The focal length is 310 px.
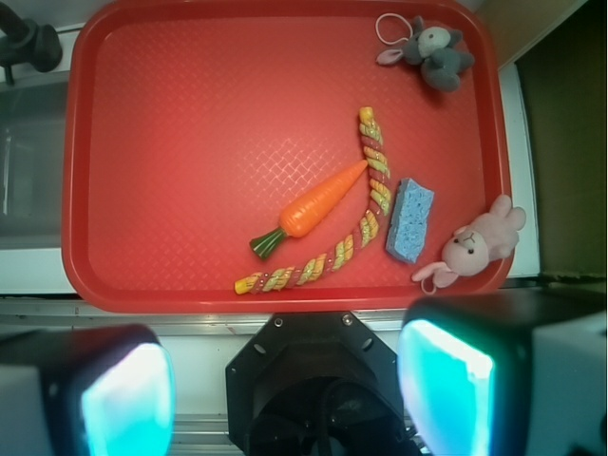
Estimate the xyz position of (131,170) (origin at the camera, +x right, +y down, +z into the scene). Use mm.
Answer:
(-147, -58, 288)

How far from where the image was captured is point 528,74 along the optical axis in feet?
0.994

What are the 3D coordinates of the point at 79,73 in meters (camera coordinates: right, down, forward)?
(-0.200, -0.152, 0.281)

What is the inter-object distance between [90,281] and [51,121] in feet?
0.549

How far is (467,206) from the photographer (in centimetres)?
29.2

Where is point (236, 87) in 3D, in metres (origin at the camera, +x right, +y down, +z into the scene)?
(-0.050, -0.137, 0.294)

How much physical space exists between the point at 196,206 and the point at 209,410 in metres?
0.188

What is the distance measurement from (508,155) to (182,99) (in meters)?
0.330

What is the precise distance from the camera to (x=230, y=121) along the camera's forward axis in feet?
0.958

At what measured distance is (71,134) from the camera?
27.4cm

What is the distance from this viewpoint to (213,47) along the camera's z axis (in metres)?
0.296

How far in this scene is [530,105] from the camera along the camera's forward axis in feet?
1.005

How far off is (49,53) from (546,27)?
0.462 metres

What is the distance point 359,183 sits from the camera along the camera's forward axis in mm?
289

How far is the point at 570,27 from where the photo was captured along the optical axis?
0.245m

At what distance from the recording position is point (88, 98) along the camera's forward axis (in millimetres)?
288

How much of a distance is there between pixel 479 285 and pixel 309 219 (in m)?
0.165

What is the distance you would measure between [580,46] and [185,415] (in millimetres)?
491
